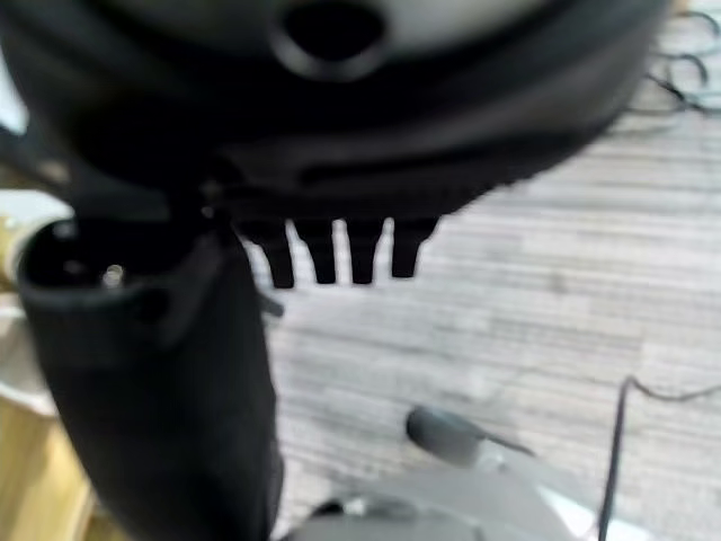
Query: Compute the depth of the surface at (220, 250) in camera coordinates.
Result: 2.8 in.
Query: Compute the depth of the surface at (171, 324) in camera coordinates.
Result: 2.5 in.
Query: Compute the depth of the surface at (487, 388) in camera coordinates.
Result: 20.4 in.
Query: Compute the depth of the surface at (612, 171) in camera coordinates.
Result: 21.6 in.
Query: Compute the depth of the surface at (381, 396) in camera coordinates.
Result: 22.0 in.
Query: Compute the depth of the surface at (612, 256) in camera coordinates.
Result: 20.4 in.
